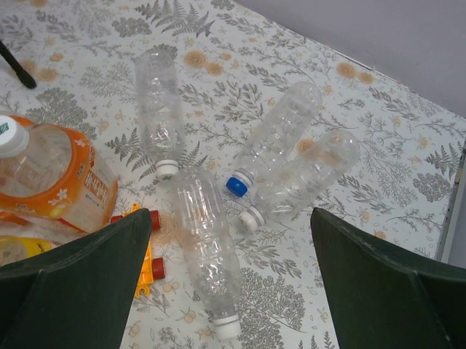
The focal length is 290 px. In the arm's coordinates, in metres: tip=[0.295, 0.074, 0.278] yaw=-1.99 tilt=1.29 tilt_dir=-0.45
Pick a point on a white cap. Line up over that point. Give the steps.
White cap: at (13, 134)
Spot straight below the gripper: (213, 264)
Offset right in the image ≈ -0.163 m
Offset up in the image ≈ 0.076 m
Image right, in the arm's axes = (cos(yaw), sin(yaw)) = (cos(-1.99), sin(-1.99)) = (-0.407, -0.913)
Image up, in the arm's axes = (-sin(yaw), cos(yaw)) = (0.913, -0.407)
Move = offset right × image right + offset up × image up = -0.163 × (-0.407, -0.913) + 0.076 × (0.913, -0.407) = (0.136, 0.118) m
Goal = tip + move = (0.295, 0.074) + (0.136, 0.118) = (0.431, 0.192) m
Distance to move = √(0.136² + 0.118²) = 0.180 m
Lined up already (within 0.02 m)? 0.180 ≥ 0.02, so no
